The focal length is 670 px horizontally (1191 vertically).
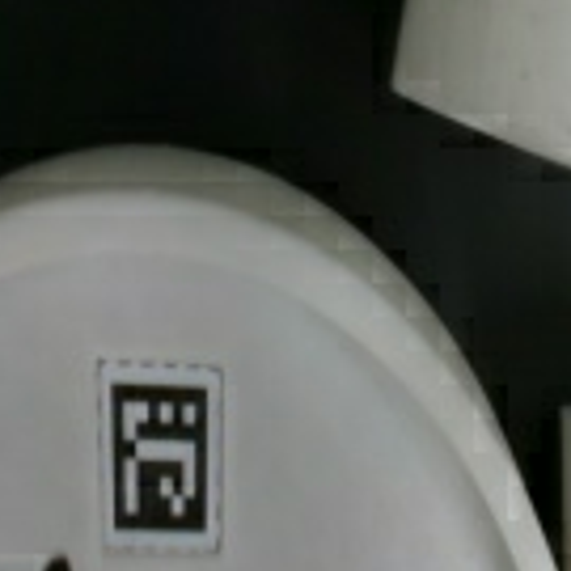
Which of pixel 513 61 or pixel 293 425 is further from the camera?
pixel 293 425

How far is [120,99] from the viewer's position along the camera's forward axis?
13.5 cm

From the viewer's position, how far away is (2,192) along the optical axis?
129mm

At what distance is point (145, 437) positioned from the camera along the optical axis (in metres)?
0.143

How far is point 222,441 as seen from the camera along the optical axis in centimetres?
14.3

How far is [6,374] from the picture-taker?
0.139 meters

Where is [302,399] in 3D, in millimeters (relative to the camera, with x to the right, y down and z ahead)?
(4, 14, 141)

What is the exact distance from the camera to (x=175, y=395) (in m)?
0.141

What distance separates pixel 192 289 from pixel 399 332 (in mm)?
42

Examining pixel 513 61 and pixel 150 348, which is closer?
pixel 513 61

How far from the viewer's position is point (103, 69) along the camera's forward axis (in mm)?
134

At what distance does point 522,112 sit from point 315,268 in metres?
0.043

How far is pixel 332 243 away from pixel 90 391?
54 mm

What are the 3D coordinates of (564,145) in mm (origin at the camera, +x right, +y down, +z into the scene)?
(38, -11, 89)

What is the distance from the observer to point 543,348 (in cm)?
14.7

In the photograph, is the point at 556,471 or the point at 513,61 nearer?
the point at 513,61

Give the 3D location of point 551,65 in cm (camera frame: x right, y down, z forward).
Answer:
(3.5, -1.6, 8.7)

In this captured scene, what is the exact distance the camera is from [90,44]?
0.437 feet

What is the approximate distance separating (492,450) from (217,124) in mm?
66

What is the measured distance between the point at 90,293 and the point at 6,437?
2.6 centimetres

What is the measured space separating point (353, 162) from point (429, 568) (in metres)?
0.055
